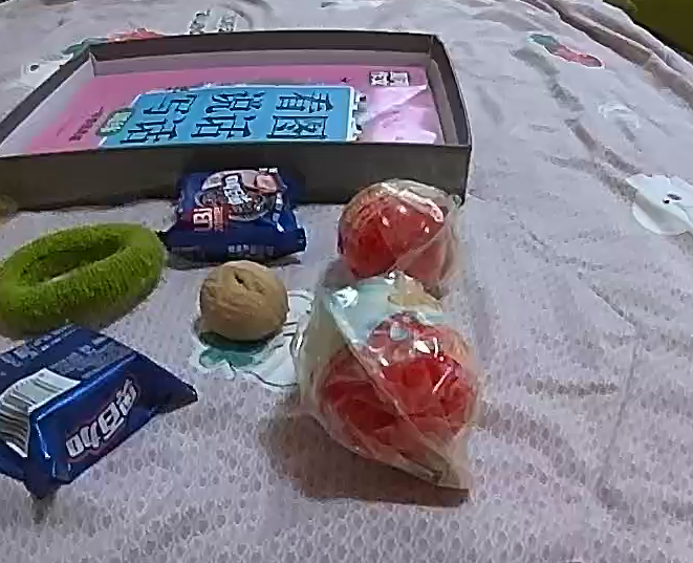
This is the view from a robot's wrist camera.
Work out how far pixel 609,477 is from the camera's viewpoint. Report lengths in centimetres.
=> Seen from the camera, pixel 609,477 lies at a depth of 19.4 centimetres.
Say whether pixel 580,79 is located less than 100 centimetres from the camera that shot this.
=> yes
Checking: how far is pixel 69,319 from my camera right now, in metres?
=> Pixel 69,319 sits 0.244 metres from the camera.
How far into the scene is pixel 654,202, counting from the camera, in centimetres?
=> Relative to the camera, pixel 654,202 sits at a depth of 35.7 centimetres.
